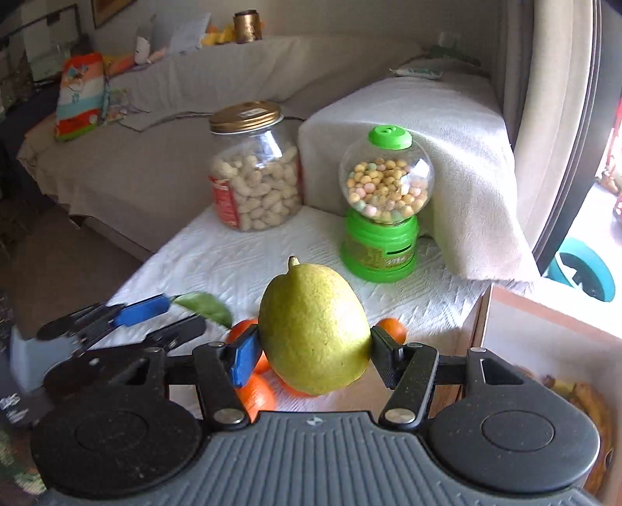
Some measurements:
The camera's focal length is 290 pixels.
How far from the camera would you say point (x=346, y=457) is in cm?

4.5

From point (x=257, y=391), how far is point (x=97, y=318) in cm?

16.1

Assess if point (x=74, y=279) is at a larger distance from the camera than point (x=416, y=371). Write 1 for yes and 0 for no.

1

